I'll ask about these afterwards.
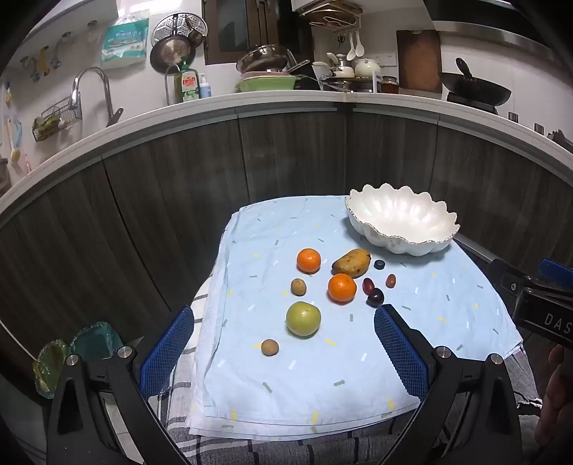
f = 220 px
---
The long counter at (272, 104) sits 23 in from the camera.
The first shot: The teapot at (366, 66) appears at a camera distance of 34 in.
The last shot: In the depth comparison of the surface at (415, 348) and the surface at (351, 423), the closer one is the surface at (415, 348).
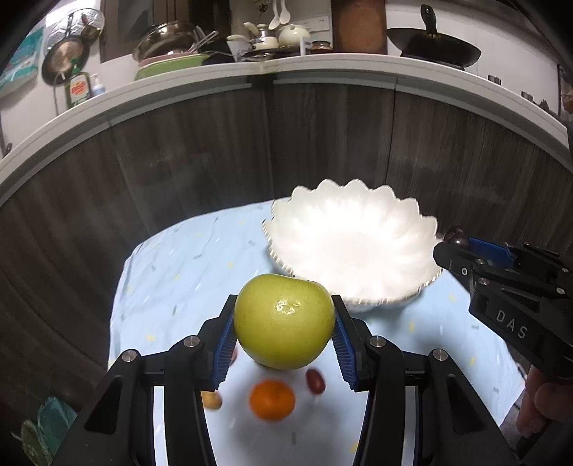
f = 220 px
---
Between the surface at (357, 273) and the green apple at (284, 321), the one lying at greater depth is the surface at (357, 273).
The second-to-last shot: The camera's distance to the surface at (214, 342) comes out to 11 in.
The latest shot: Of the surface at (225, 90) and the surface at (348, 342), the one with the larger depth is the surface at (225, 90).
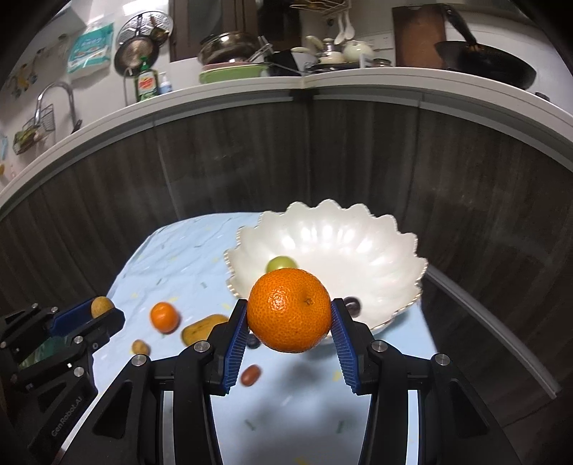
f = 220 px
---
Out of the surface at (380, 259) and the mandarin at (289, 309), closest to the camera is the mandarin at (289, 309).
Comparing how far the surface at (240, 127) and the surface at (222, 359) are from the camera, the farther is the surface at (240, 127).
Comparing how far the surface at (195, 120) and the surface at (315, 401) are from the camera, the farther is the surface at (195, 120).
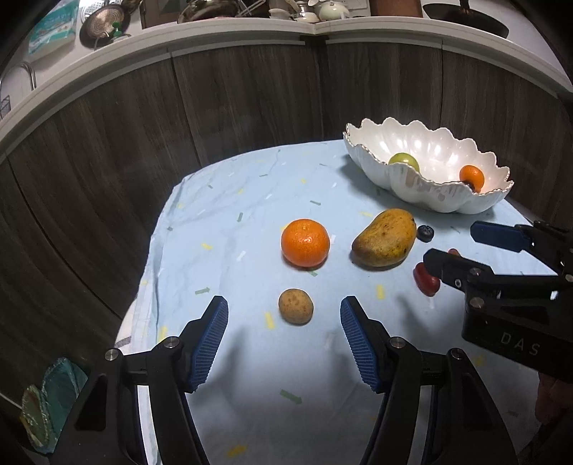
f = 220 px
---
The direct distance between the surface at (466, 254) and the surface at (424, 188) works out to 4 in.
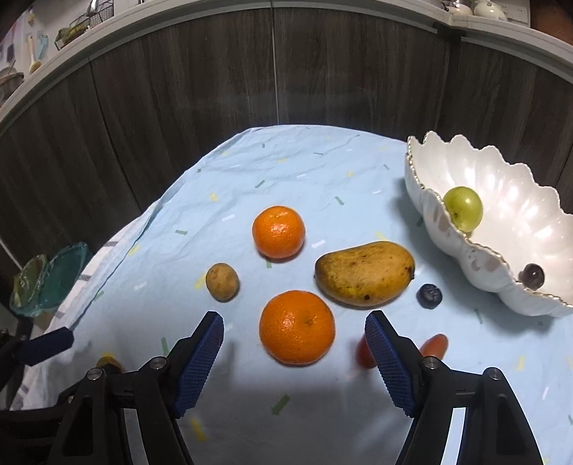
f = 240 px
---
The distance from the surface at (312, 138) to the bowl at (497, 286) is 14 in.
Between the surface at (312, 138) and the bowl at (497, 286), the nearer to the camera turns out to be the bowl at (497, 286).
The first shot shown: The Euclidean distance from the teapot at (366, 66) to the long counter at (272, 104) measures 32 in.
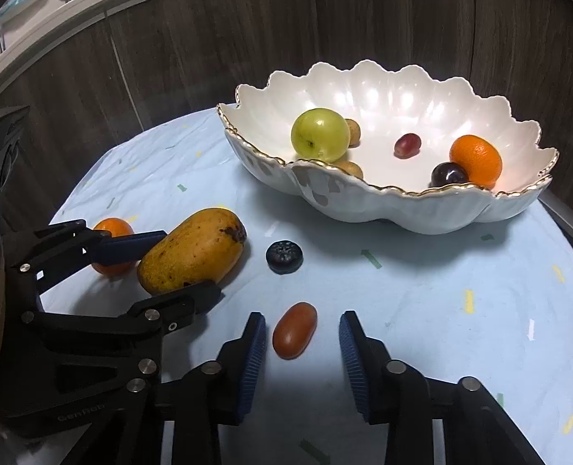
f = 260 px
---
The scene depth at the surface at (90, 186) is 11 in.
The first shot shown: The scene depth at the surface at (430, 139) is 20 in.
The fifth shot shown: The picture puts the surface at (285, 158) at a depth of 13 in.
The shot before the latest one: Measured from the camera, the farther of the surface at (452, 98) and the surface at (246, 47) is the surface at (452, 98).
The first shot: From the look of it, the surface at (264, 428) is 7 in from the camera.
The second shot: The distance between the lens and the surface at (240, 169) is 24 in.
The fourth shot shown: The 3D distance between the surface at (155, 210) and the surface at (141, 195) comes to 2 in.
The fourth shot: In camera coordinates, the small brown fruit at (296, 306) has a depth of 6 in.
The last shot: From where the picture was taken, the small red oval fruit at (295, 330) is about 5 in away.
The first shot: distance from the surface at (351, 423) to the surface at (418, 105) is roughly 29 in
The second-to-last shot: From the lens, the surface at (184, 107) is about 17 in away.
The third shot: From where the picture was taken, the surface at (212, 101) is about 18 in away.
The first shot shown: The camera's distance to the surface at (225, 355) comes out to 10 in.
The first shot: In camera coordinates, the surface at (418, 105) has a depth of 18 in.
